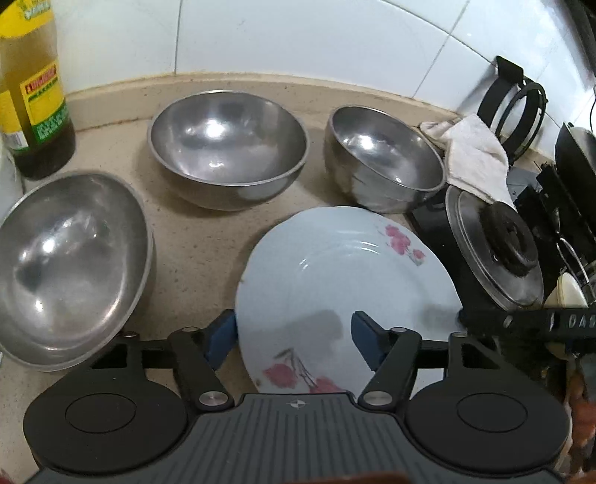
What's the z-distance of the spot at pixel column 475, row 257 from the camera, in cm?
25.0 cm.
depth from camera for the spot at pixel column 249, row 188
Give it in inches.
6.4 in, roughly.
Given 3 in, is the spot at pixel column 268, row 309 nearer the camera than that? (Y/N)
N
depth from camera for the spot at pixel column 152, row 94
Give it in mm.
Roughly 217 mm.
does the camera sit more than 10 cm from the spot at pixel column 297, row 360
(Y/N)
Y
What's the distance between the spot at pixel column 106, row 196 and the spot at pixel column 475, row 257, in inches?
Best guess: 12.7 in.
